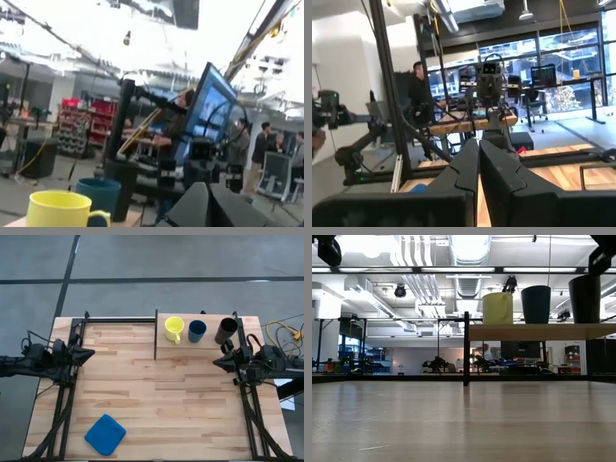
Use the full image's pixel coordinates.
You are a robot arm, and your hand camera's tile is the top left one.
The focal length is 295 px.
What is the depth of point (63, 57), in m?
4.695
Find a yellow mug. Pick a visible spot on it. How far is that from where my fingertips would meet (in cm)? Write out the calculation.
Where the fingertips would meet: pixel (208, 195), depth ≈ 11.0 cm
Yellow mug: pixel (61, 221), depth ≈ 39.6 cm
Forward = object depth − fingertip depth = 39.6 − 11.0 = 28.6 cm
Right of the fingertips ≈ -17.2 cm
Down from the fingertips ≈ 8.6 cm
Distance = √(forward² + right² + down²) = √(28.6² + (-17.2)² + 8.6²) = 34.5 cm
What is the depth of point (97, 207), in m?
0.510
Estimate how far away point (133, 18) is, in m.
4.602
